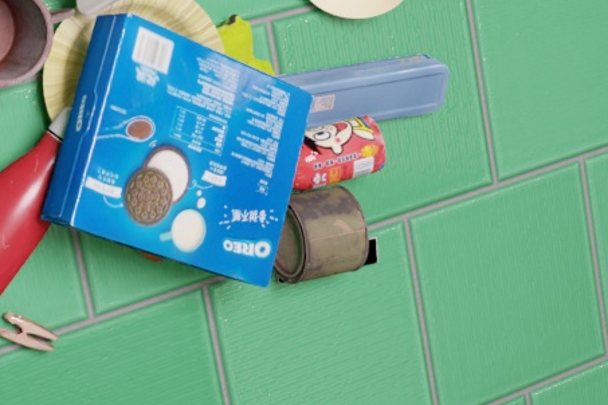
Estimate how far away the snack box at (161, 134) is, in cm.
113.6
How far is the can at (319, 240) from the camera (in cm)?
125.4
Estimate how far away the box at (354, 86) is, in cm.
130.4
